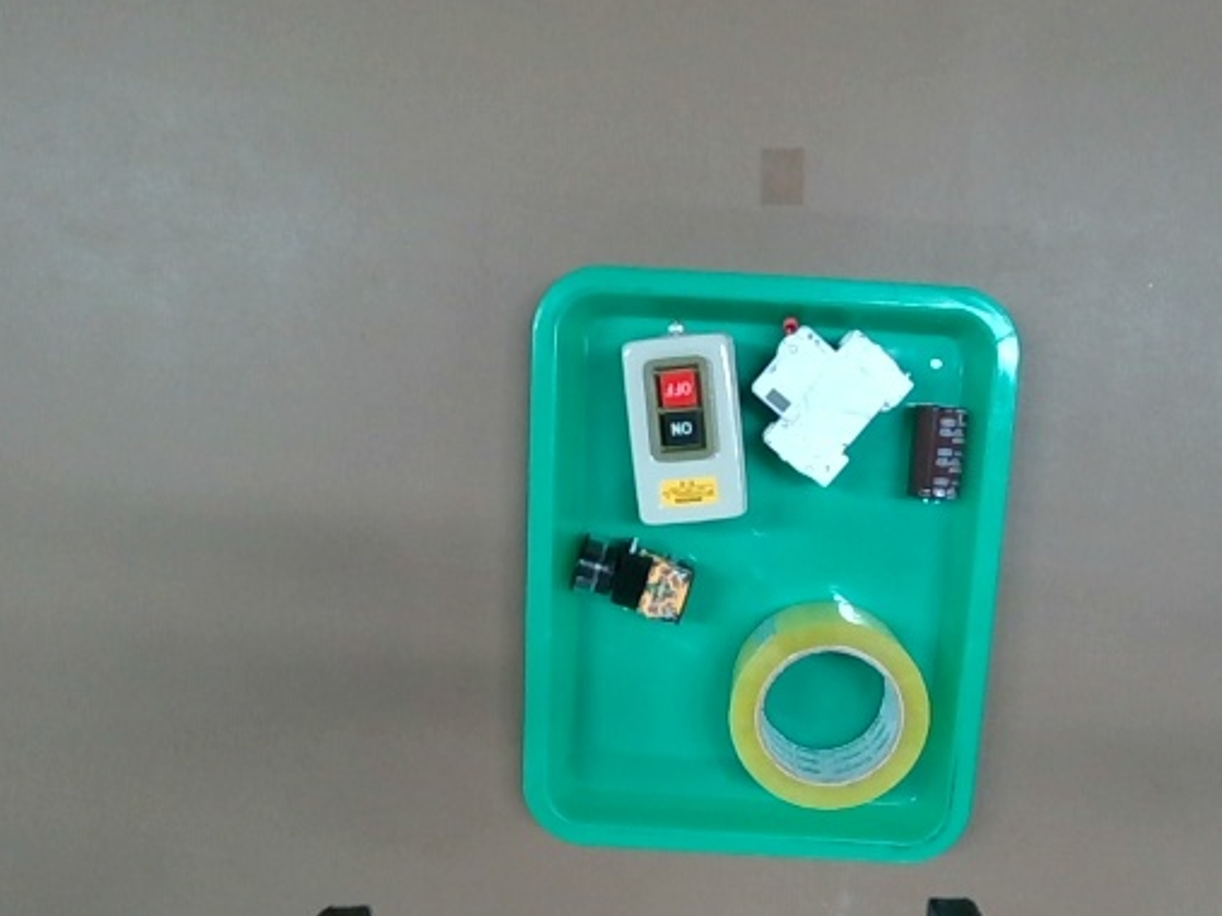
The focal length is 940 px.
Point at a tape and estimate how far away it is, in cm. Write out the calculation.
Position in the image: (859, 772)
Edges: (731, 705), (929, 705)
Span in the image = 929 - 731 = 198 px
True span ≈ 10.9 cm
Depth = focal length * true span / span in the image = 940 * 10.9 / 198 = 51.7 cm
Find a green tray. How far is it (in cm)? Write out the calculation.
Position in the image: (627, 748)
Edges: (747, 851), (779, 278)
Span in the image = sqrt((779 - 747)^2 + (851 - 278)^2) = 574 px
True span ≈ 32.8 cm
Depth = focal length * true span / span in the image = 940 * 32.8 / 574 = 53.7 cm
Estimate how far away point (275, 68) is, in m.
0.50
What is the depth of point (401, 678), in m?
0.56
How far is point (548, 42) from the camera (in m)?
0.50
